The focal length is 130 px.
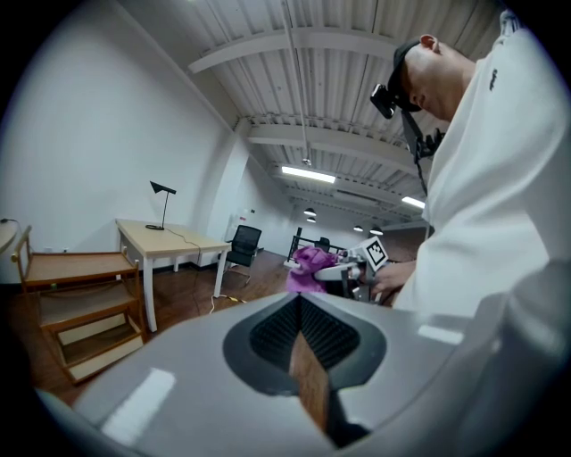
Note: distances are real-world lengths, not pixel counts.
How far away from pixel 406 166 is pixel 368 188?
181.6 cm

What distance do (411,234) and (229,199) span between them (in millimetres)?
5435

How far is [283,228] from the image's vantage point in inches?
224.44

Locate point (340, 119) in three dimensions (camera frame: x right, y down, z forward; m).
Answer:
(0.792, -1.649, 1.658)

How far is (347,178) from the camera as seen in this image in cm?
351.7

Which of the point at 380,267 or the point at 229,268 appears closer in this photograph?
the point at 380,267

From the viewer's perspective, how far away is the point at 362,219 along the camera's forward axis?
187.19 inches

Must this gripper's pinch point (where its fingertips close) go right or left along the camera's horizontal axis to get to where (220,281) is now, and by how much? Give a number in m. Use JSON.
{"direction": "left", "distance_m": 0.833}

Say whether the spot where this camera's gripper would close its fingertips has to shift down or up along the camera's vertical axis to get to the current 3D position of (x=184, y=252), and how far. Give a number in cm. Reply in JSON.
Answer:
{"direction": "down", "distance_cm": 14.6}

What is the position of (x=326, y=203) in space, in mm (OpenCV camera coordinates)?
(1366, -869, 4746)

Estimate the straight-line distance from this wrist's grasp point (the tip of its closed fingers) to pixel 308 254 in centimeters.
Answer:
17.3

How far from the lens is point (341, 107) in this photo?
1437mm

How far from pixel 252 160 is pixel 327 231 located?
3.520 m

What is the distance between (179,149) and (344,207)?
4784mm

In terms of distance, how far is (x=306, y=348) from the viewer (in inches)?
42.99

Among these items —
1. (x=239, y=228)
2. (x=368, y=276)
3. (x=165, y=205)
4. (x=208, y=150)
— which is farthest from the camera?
(x=239, y=228)

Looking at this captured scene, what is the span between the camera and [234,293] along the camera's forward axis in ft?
5.578

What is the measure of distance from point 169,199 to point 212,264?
1.349 metres

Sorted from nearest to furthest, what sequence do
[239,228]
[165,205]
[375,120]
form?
[165,205], [375,120], [239,228]

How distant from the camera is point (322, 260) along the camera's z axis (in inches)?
10.86

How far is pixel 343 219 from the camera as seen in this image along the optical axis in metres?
4.864

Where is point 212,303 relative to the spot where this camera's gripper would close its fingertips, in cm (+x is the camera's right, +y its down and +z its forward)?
(-88.7, 84.4, 121.2)

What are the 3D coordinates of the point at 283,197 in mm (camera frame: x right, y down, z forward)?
(-210, -1196, 5412)

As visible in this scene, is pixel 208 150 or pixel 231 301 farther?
pixel 208 150

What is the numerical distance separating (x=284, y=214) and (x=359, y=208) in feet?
9.903

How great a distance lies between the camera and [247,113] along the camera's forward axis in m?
1.953

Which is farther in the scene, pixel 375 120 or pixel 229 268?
pixel 229 268
